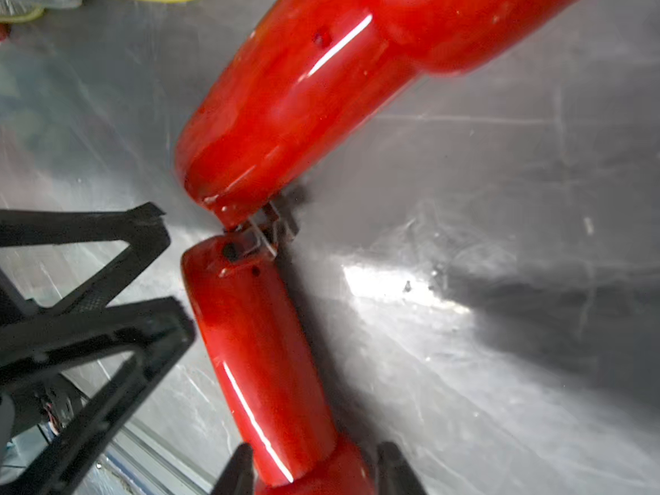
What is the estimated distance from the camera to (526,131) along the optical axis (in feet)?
0.326

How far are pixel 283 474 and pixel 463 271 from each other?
0.092m

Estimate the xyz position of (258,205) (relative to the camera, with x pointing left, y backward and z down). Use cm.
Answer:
(2.4, -12.8, -1.3)

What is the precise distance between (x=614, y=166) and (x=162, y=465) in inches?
13.14

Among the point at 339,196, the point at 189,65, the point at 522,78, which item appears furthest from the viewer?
the point at 189,65

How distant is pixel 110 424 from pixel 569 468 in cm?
13.0

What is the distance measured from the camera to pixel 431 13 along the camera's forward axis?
0.069m

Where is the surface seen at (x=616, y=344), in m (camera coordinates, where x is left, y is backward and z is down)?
(-0.072, -0.101, 0.023)

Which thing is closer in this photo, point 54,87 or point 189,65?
point 189,65

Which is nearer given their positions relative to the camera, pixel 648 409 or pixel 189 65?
pixel 648 409

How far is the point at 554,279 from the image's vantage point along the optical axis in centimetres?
10.5

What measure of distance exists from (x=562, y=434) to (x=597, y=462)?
0.40 inches

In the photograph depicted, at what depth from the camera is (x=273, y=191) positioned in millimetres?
122

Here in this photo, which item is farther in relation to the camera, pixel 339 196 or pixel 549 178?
pixel 339 196

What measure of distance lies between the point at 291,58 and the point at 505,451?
0.126 m

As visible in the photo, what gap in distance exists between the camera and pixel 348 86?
8.9cm

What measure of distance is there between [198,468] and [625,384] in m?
0.252

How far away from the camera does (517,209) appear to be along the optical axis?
4.15 inches

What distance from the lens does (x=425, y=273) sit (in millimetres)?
125

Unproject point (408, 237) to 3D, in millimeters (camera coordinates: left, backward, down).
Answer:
(-25, -125, -3)

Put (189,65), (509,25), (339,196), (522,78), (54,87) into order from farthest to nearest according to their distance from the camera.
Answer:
(54,87), (189,65), (339,196), (522,78), (509,25)

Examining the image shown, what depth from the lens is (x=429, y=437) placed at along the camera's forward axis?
0.141m

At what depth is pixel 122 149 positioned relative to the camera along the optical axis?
0.685 feet
